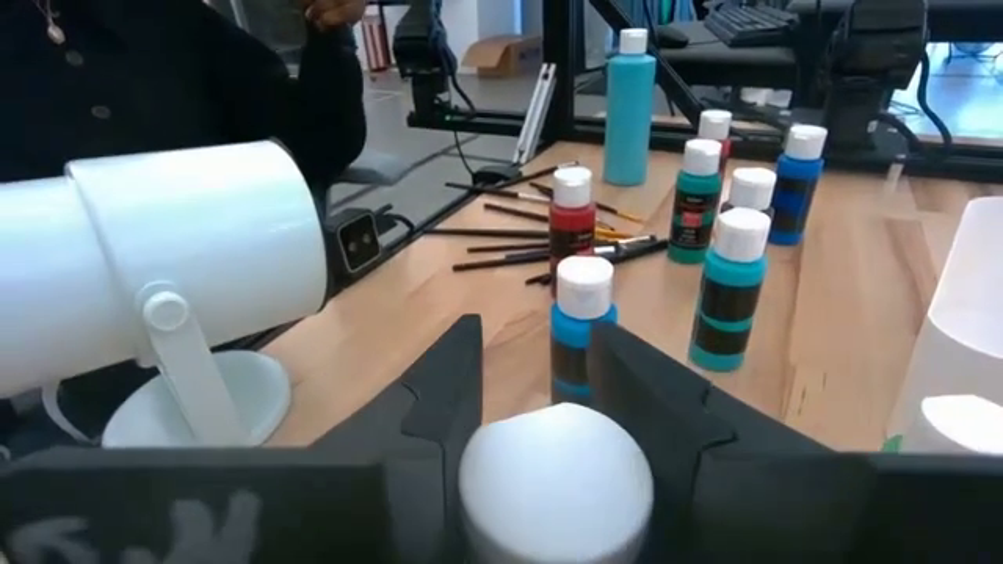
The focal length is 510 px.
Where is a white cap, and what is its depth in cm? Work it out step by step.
Pixel: (583, 271)
Edges: (585, 256), (585, 318)
Apparent span = 318 - 256 = 62 px
Real span ≈ 3.2 cm
Depth = focal length × real span / apparent span = 510 × 3.2 / 62 = 26.3 cm
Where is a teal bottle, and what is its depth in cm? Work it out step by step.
Pixel: (632, 65)
Edges: (607, 105), (651, 108)
Apparent span = √((651 - 607)² + (108 - 105)²) = 44 px
Real span ≈ 4.7 cm
Depth = focal length × real span / apparent span = 510 × 4.7 / 44 = 54.5 cm
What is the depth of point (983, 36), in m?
0.791
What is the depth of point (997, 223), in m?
0.290
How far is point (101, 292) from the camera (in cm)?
21.9
